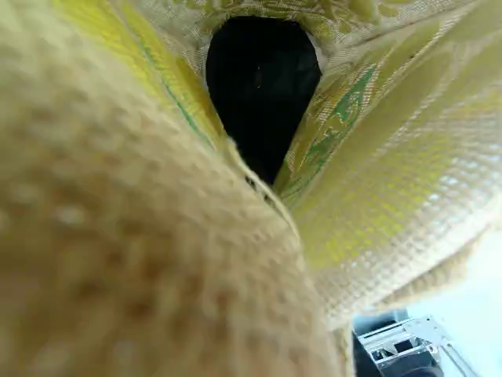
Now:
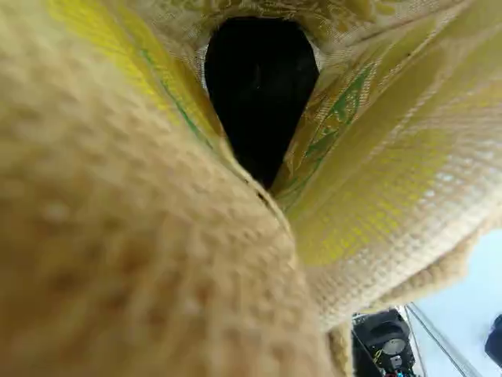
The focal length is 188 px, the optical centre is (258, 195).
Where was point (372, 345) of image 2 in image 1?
out of view
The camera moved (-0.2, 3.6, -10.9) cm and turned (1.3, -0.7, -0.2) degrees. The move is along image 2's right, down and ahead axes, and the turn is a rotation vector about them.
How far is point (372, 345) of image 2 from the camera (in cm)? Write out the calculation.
In image 1: out of view, so can't triangulate
Estimated depth ≈ 44.5 cm
